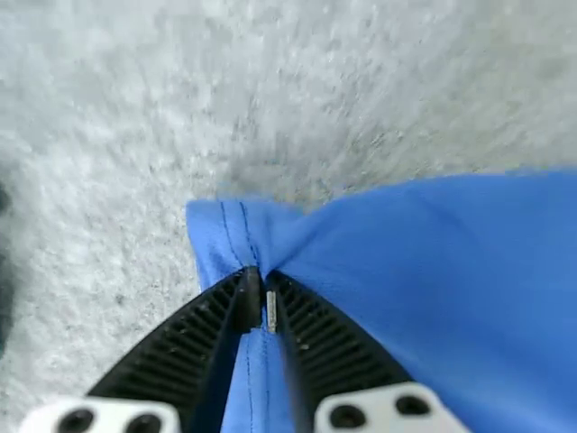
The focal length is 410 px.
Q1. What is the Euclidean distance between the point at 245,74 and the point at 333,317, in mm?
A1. Roughly 91 mm in a straight line.

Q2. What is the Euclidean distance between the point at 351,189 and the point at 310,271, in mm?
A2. Roughly 39 mm in a straight line.

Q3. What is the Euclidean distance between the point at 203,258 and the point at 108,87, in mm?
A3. Roughly 70 mm in a straight line.

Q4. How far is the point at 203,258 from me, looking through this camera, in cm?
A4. 15 cm.

